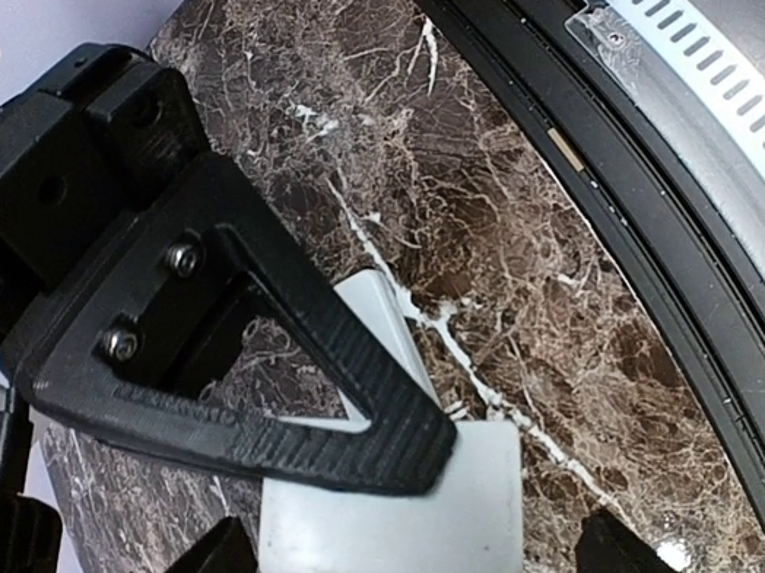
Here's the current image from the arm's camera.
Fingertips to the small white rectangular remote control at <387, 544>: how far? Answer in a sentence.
The gap between the jaw tips and the small white rectangular remote control at <387, 544> is about 0.5 inches.
